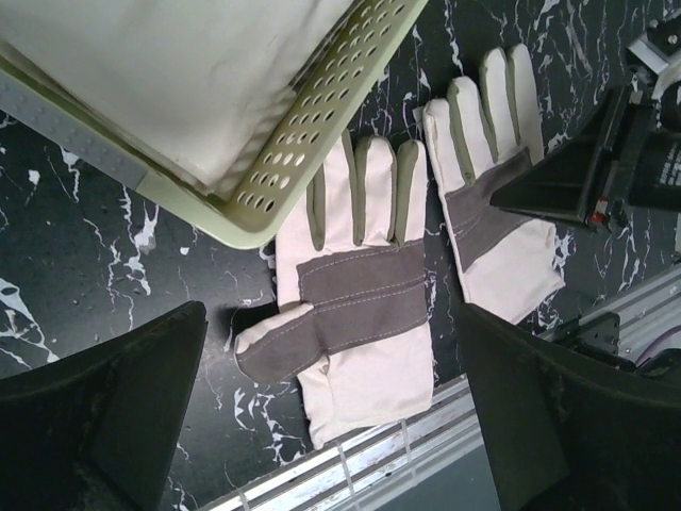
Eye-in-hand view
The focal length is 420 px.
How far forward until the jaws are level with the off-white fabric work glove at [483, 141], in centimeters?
Around 22.7 centimeters forward.
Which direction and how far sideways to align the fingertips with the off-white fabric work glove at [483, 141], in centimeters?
It comes to 12.9 centimeters right.
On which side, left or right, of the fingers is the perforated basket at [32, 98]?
Left, judging by the image.
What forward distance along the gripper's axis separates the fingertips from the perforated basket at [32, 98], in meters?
The perforated basket at [32, 98]: 0.063 meters.
